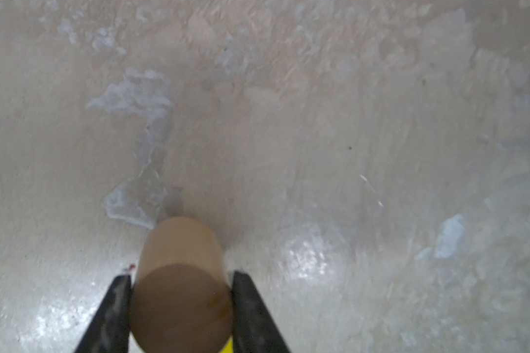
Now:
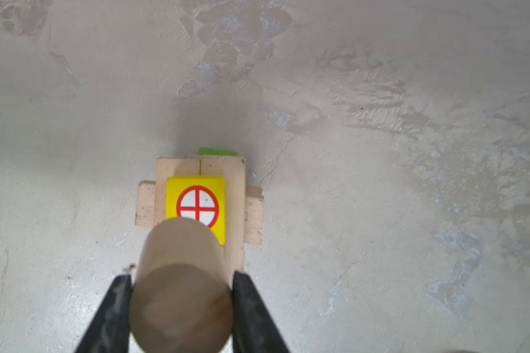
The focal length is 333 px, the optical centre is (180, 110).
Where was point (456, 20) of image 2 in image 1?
out of view
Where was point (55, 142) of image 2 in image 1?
out of view
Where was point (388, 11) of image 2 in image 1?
out of view
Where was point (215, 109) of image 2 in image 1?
out of view
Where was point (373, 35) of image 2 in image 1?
out of view
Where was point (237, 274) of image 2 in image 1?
on the gripper
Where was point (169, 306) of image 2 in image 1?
moved
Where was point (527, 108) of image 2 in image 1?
out of view
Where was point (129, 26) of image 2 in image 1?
out of view
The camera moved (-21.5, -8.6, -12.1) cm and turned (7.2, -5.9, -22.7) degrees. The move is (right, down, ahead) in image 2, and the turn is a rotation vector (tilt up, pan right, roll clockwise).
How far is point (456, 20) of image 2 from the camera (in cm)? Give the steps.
In image 1: out of view, so can't triangulate
Depth ~ 26.6 cm
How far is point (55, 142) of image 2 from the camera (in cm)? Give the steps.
In image 1: out of view, so can't triangulate
Depth ~ 30.8 cm
